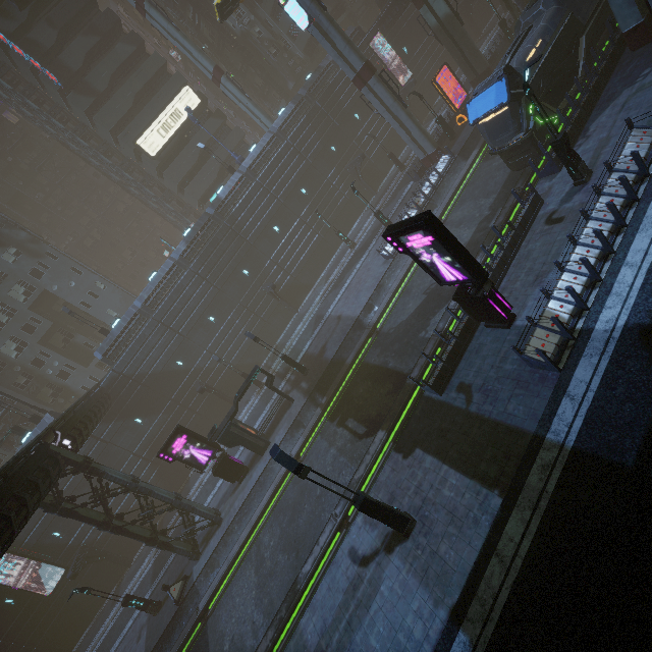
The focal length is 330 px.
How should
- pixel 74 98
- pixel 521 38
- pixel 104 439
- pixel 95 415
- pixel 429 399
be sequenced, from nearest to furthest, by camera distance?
1. pixel 429 399
2. pixel 521 38
3. pixel 95 415
4. pixel 104 439
5. pixel 74 98

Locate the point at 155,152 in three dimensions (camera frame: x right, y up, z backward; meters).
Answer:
(-21.56, 21.95, -41.19)

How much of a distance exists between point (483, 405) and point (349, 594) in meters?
8.30

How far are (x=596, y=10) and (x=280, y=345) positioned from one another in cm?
3317

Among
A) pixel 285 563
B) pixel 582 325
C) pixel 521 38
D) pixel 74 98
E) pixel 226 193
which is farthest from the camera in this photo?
pixel 74 98

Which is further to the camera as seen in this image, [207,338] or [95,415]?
[207,338]

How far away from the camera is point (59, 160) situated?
195ft

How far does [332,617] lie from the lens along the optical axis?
1168cm

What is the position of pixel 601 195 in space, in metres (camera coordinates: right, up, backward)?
(10.39, 4.94, -12.30)

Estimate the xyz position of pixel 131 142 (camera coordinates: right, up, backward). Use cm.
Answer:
(-2400, 2274, -4031)

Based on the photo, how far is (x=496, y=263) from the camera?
577 inches

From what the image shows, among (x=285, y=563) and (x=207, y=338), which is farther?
(x=207, y=338)

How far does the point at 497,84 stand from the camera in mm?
16812

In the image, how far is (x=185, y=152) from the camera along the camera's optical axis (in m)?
42.8

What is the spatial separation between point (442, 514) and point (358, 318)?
50.5ft

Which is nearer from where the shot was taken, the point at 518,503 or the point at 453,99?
the point at 518,503

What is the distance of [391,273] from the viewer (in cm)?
2522

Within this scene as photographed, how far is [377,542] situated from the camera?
12039mm

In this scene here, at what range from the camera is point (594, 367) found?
384 inches

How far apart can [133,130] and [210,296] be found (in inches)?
985

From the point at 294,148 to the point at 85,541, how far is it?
4509 cm

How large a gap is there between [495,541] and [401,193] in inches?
1225

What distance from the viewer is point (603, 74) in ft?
56.3
